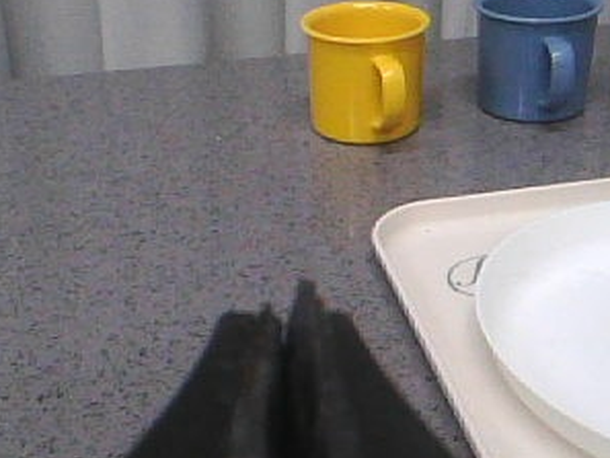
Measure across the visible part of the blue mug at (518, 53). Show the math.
True size ≈ 6.6 cm
Endpoints: (478, 54), (591, 52)
Size in the image = √((591 - 478)² + (54 - 52)²) = 113 px
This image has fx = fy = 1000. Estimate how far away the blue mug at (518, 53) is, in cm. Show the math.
Distance = focal length · true size / size in the image = 1000 · 6.6 / 113 = 58.4 cm
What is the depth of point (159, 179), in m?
0.560
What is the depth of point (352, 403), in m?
0.089
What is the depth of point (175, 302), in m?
0.443
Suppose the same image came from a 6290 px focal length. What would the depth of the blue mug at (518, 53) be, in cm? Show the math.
Distance = focal length · true size / size in the image = 6290 · 6.6 / 113 = 367.4 cm
